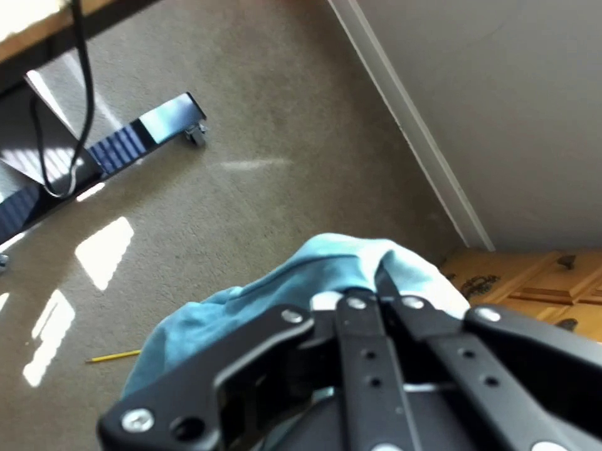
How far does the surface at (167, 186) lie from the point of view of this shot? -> Roughly 1130 mm.
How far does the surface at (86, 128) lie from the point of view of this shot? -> Roughly 579 mm.
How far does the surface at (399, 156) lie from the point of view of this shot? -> Roughly 1284 mm.
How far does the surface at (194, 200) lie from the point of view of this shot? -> Roughly 1142 mm.
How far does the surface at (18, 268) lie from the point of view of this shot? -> Roughly 1039 mm.
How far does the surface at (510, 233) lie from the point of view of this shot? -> Roughly 1145 mm.
